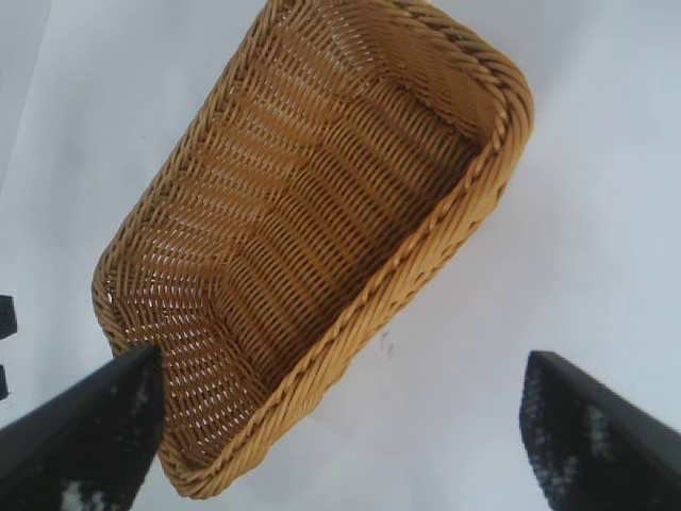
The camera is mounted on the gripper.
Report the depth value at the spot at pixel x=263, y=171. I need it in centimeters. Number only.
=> 37.4
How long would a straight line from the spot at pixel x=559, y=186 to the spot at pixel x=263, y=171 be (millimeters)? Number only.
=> 190
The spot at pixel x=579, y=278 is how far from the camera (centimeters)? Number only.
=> 27.6
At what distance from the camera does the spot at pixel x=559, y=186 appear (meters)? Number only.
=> 0.291
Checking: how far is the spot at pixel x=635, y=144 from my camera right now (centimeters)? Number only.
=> 27.5
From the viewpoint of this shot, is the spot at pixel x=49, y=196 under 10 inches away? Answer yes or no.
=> no
